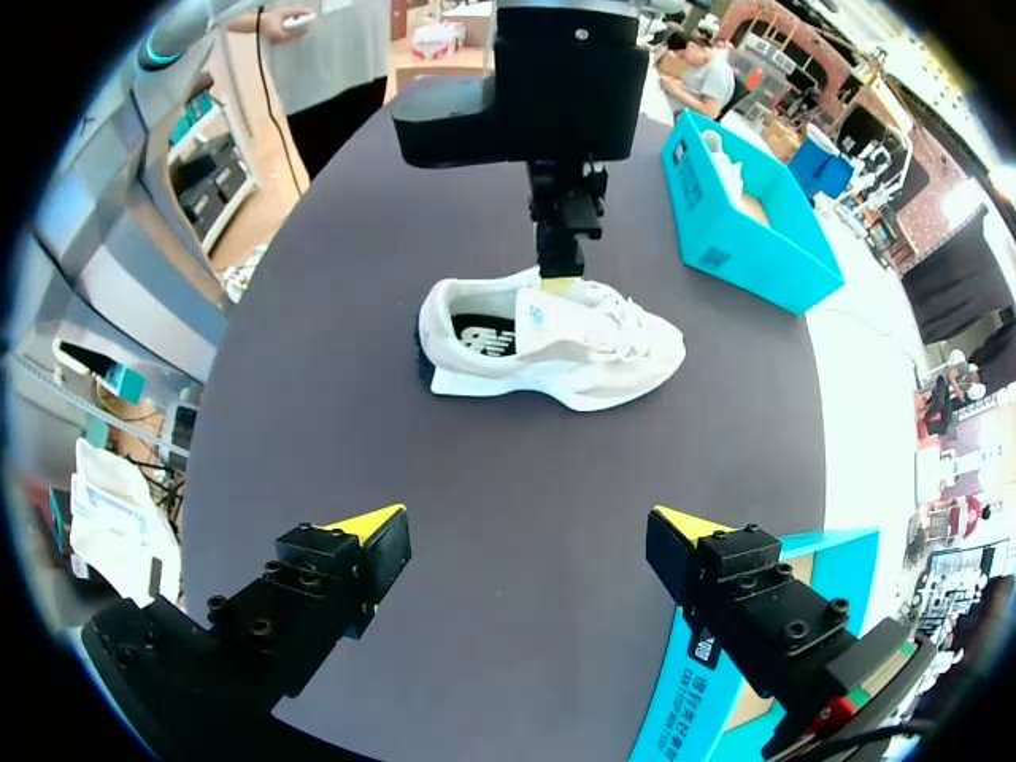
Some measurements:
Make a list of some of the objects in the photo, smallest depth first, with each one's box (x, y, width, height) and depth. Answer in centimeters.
- white sneaker: [418, 268, 268, 143], 28.8 cm
- blue bin: [662, 110, 181, 204], 38.3 cm
- cardboard box: [741, 194, 31, 33], 58.1 cm

